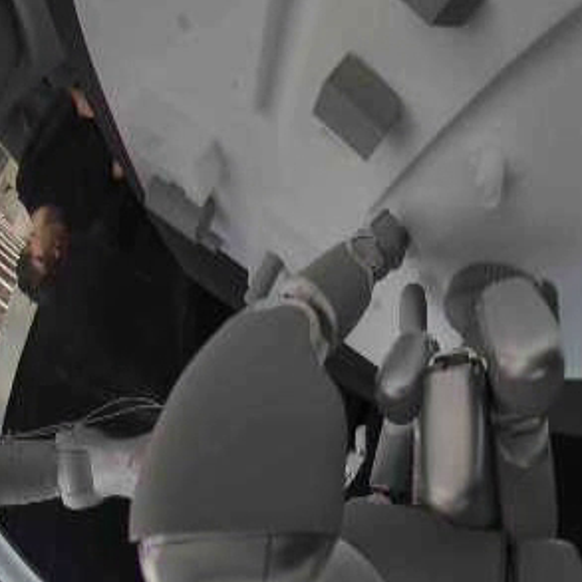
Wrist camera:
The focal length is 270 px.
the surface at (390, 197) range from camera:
5 inches
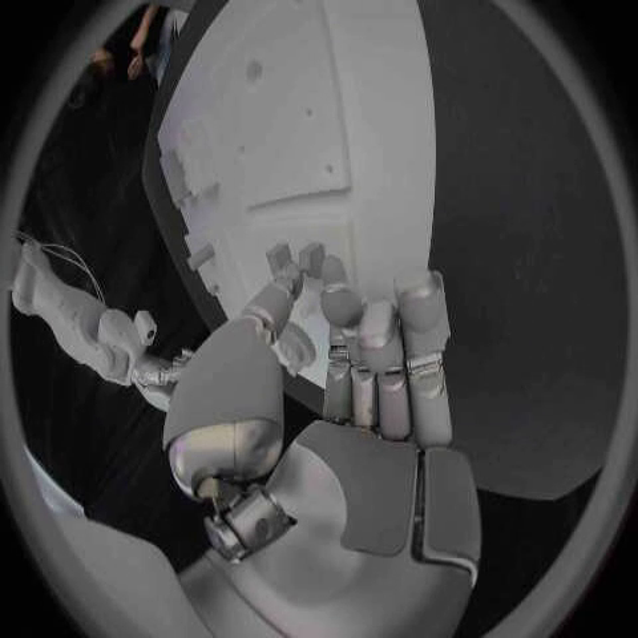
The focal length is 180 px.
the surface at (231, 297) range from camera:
11 inches
